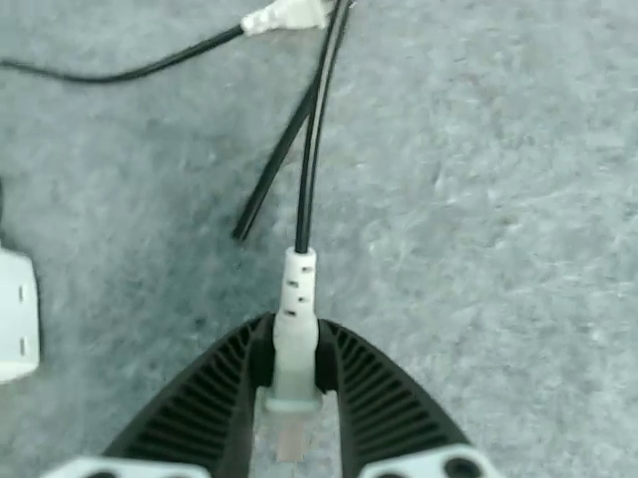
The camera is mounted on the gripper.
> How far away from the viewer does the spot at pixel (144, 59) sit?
About 21.6 cm.
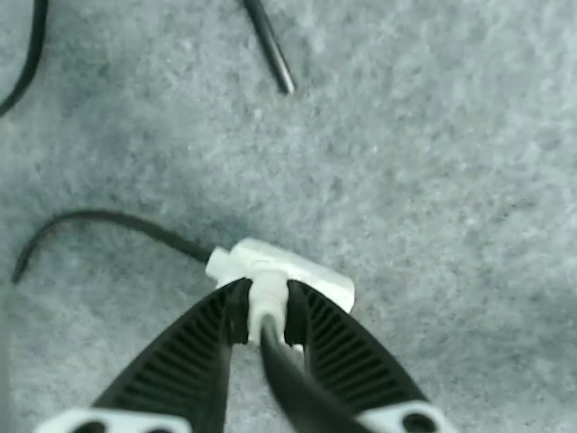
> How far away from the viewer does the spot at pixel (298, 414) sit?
About 7.8 cm.
